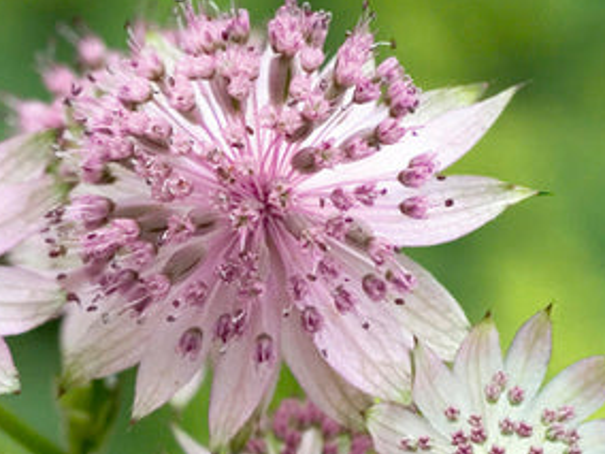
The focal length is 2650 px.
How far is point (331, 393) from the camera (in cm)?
17.8
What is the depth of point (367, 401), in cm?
17.8
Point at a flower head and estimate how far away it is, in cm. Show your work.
Pixel: (265, 214)
Endpoints: (69, 278), (508, 99)
Size in the image = √((508 - 69)² + (278 - 99)²) = 474 px
True size ≈ 3.2 cm
Distance from the camera = focal length · true size / size in the image = 2650 · 3.2 / 474 = 17.9 cm
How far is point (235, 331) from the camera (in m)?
0.178
